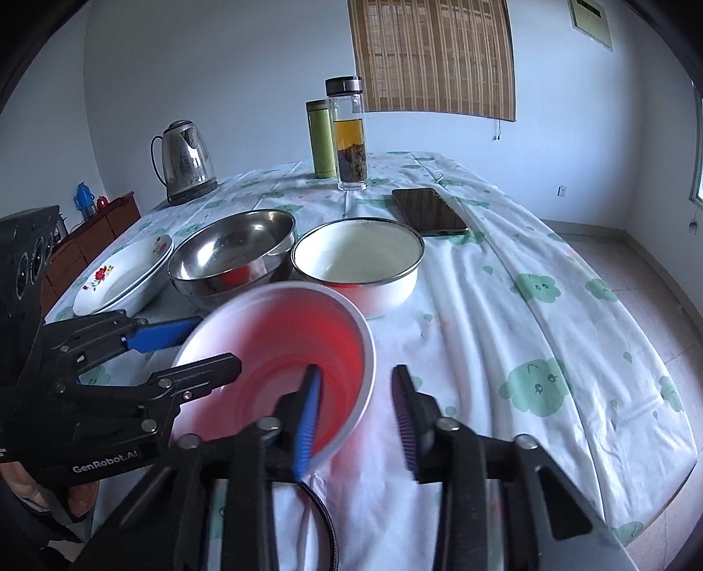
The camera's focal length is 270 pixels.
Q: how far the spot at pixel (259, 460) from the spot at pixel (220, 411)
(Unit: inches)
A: 3.9 in
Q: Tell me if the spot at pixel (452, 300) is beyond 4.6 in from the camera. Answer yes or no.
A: yes
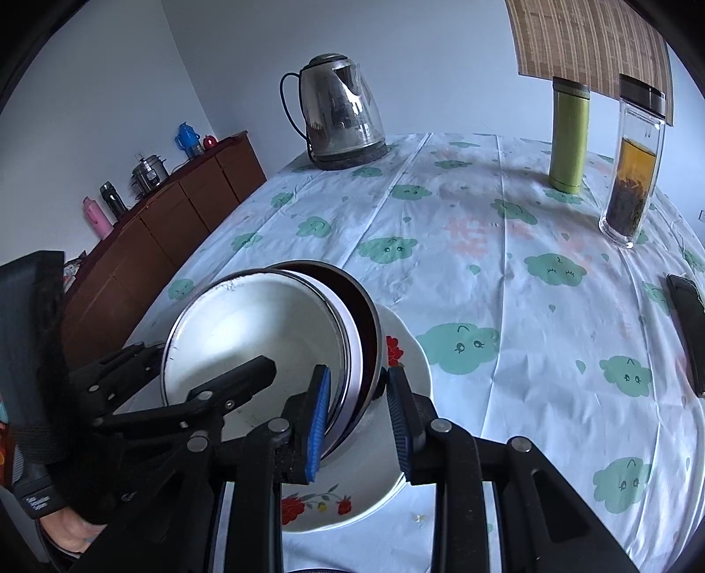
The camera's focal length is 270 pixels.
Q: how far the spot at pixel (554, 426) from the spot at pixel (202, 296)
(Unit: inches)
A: 9.8 in
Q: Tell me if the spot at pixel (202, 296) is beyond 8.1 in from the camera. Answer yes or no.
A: no
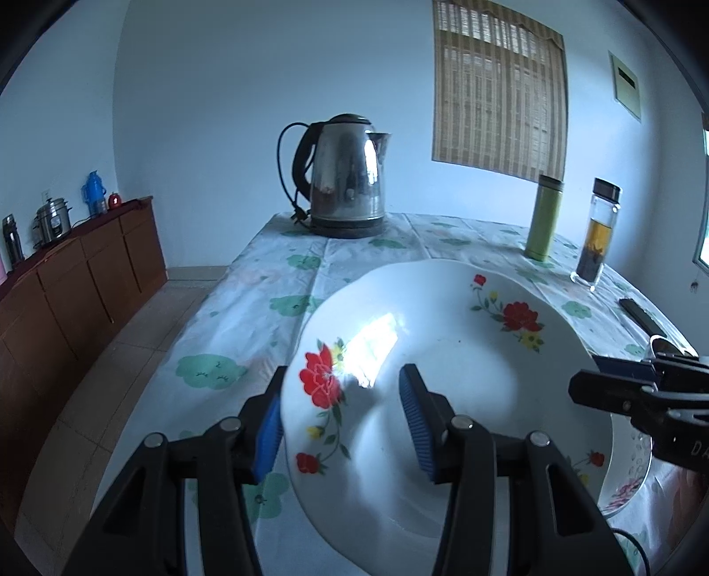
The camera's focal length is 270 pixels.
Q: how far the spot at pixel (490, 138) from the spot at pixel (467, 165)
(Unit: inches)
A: 11.4 in
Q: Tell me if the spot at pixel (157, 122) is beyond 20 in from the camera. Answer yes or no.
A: yes
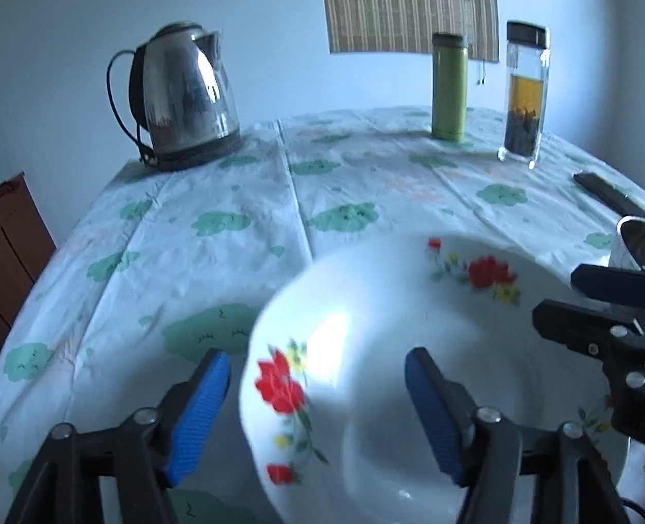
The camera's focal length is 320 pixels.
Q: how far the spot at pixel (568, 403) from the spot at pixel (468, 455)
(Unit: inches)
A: 3.7 in
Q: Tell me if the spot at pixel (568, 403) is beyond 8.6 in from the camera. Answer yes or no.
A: no
